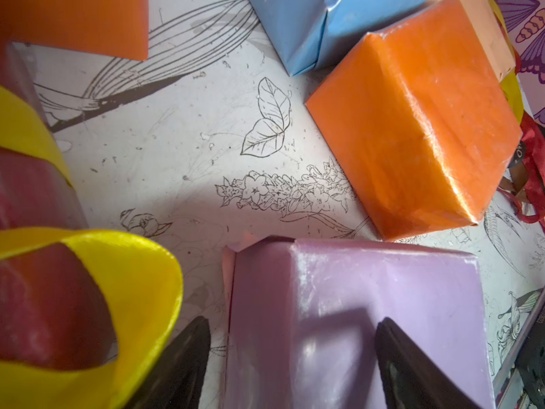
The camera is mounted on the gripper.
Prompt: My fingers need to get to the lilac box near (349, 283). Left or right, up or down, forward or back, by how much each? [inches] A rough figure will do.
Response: 1 to the right, 1 up, 0 forward

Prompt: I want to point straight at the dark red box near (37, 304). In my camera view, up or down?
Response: up

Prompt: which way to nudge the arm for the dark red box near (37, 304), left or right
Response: left

